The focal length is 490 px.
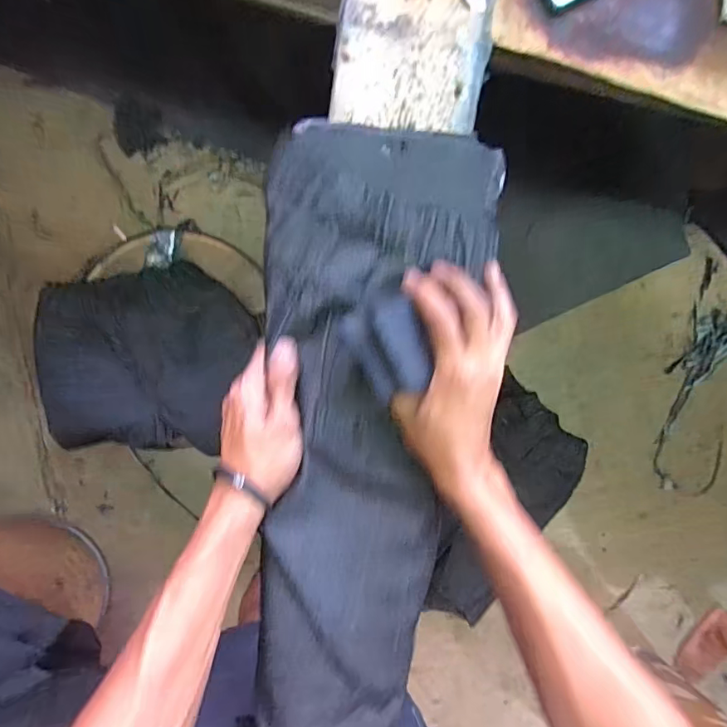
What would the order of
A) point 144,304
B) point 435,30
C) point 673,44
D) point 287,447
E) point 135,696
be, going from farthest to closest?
1. point 144,304
2. point 673,44
3. point 435,30
4. point 287,447
5. point 135,696

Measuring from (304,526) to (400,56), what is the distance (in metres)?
0.39

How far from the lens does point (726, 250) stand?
4.609 feet

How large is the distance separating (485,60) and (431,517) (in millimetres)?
385

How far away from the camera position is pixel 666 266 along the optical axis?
1.25 m

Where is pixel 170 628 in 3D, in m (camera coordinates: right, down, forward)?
(-0.123, 0.169, 0.293)

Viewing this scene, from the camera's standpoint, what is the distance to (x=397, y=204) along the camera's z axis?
0.40 m

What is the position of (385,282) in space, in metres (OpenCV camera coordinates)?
(0.017, -0.062, 0.394)

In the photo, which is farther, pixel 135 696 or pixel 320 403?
pixel 320 403

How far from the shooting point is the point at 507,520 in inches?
13.70

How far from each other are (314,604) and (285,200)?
12.54 inches

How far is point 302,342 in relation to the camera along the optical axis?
1.258ft

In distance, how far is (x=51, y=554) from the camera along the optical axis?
1026 mm

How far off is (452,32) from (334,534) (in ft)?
1.38

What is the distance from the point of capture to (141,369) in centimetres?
76.4

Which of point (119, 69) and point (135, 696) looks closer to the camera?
point (135, 696)

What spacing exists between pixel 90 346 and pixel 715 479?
159.6 cm

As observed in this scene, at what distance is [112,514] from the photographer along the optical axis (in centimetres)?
116.5

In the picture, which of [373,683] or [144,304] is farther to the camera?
[144,304]

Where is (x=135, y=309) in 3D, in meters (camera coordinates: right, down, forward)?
(-0.349, -0.079, 0.756)

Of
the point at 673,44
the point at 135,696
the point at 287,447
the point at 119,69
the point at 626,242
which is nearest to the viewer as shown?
the point at 135,696

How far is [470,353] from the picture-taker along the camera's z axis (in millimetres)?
359

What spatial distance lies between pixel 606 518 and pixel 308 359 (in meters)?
1.25
